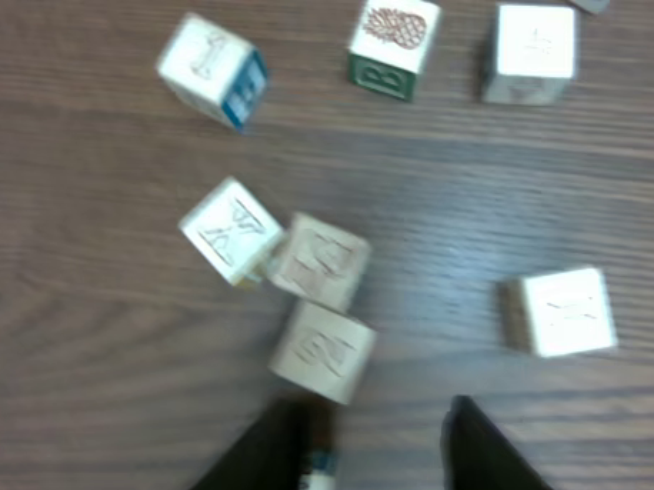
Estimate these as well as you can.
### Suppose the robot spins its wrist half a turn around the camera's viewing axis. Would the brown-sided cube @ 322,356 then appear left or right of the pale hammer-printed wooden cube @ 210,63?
left

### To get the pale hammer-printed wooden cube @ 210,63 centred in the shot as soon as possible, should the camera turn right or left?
left

